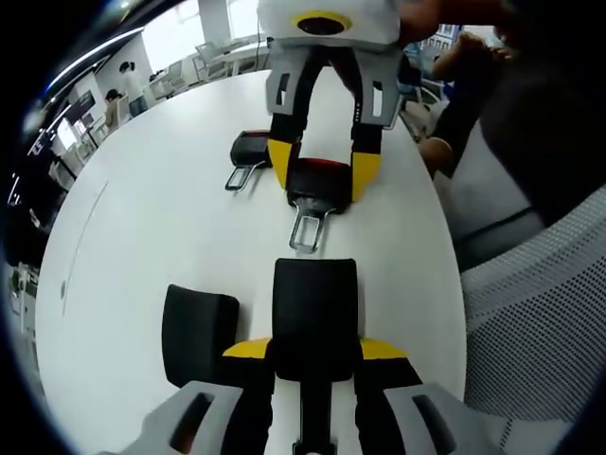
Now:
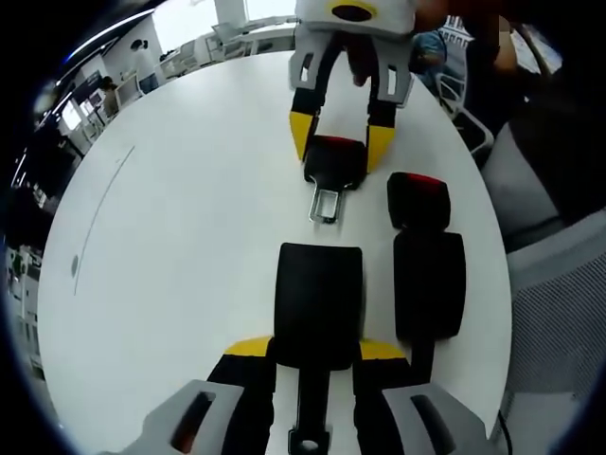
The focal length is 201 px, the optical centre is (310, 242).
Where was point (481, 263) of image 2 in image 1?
[417, 292]
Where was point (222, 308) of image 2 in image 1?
[148, 333]
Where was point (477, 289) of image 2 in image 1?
[408, 326]
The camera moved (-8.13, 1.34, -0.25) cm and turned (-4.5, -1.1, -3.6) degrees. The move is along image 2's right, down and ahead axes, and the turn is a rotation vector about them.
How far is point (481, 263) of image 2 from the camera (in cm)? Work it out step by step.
Same point in image 1: (417, 292)
Lens distortion: too large to triangulate
Depth ~ 14.3 cm
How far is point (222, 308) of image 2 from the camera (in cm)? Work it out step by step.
Same point in image 1: (148, 333)
Lens distortion: too large to triangulate
Depth ~ 13.3 cm
